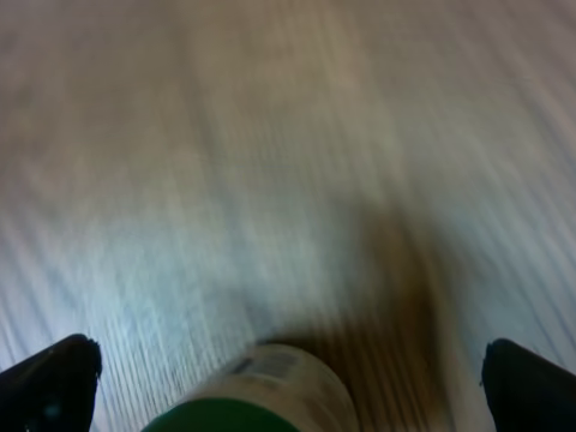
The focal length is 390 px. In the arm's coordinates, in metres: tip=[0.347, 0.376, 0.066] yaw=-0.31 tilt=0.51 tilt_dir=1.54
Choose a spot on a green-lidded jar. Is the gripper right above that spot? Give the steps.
Green-lidded jar: pixel (276, 378)
Spot straight below the gripper: (325, 307)
Error right in the picture: about -0.012 m
Error up in the picture: about -0.015 m
Picture right, in the arm's axes = (cos(yaw), sin(yaw)) = (cos(-0.31), sin(-0.31)) = (0.952, -0.305)
Picture up, in the arm's axes = (-sin(yaw), cos(yaw)) = (0.305, 0.952)
Move = error right * picture right + error up * picture up = -0.012 * (0.952, -0.305) + (-0.015) * (0.305, 0.952) = (-0.016, -0.011) m
Target = tip + move = (0.347, 0.376) + (-0.016, -0.011) = (0.331, 0.365) m
Distance to move = sqrt((-0.016)^2 + (-0.011)^2) = 0.019 m
Lined up (within 0.02 m)? 0.019 < 0.02, so yes
